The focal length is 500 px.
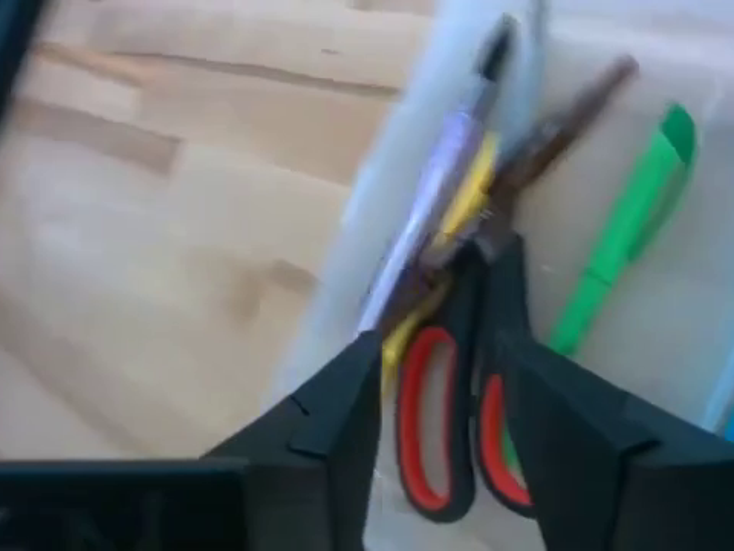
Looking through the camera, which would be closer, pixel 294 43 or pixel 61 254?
pixel 294 43

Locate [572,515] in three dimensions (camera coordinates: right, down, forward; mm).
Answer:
(31, 36, 71)

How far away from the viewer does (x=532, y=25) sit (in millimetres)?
205

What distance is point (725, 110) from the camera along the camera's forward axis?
6.39 inches

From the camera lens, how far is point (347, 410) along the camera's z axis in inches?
2.71

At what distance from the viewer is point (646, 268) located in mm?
165

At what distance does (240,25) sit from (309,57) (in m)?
0.061

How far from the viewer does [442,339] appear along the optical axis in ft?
0.579

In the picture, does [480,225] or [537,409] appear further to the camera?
[480,225]

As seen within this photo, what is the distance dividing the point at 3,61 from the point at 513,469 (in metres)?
0.453

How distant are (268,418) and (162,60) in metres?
0.319

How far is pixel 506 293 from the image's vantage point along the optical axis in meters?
0.166

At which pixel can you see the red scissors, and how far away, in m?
(453, 406), 0.167 m

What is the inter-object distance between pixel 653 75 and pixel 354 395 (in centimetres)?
17.6

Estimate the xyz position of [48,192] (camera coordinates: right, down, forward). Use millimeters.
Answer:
(-217, -57, 356)

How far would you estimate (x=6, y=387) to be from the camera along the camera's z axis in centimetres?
33.6

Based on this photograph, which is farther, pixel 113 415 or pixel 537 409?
pixel 113 415

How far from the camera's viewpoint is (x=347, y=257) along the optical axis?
228 mm
